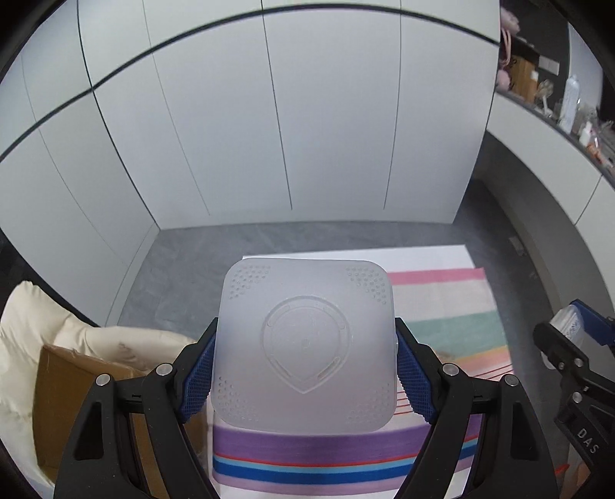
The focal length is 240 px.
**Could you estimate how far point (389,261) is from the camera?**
0.489 m

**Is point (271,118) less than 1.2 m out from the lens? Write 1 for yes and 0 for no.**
1

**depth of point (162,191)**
1.096 m

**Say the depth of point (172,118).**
0.773 m

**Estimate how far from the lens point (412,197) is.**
1.063 m

